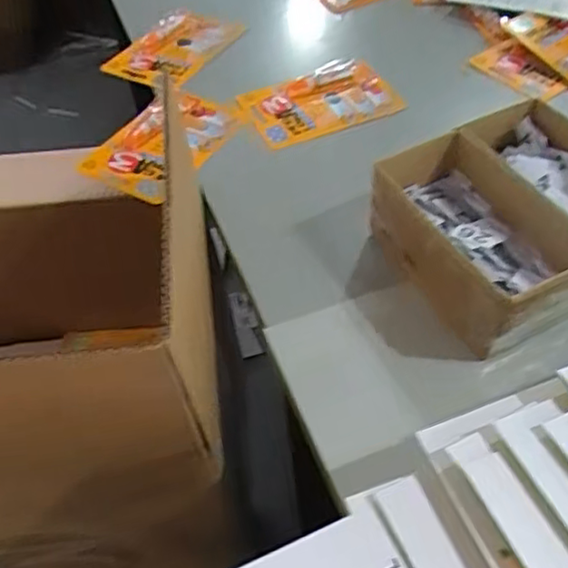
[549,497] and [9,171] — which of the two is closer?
[549,497]

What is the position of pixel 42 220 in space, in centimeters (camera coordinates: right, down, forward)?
(-22.7, -6.0, 61.8)

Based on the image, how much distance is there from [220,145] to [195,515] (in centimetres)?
34.4

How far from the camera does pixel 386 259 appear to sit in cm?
52.1

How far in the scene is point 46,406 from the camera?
0.41 metres

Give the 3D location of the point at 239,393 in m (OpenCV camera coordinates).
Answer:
(-0.070, 0.175, 1.025)

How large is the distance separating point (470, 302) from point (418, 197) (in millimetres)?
124

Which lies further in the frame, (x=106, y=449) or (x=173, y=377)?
(x=106, y=449)

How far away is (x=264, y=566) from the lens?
334mm

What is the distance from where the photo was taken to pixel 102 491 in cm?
49.4

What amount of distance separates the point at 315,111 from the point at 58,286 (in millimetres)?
309

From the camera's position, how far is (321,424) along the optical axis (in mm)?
543

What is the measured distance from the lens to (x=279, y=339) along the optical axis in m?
0.49

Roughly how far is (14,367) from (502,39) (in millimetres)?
600

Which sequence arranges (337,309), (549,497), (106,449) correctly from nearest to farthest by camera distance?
(549,497) < (106,449) < (337,309)

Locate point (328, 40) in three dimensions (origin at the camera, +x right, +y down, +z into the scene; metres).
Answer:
(0.055, -0.294, 0.790)

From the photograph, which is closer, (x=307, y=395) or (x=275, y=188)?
(x=307, y=395)

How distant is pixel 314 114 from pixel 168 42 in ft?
0.61

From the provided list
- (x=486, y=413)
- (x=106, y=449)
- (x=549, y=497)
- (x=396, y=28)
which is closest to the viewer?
(x=549, y=497)

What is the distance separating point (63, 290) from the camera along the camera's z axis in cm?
64.1

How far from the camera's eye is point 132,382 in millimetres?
389

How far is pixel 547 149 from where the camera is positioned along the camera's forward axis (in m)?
0.53

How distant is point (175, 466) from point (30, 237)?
284mm
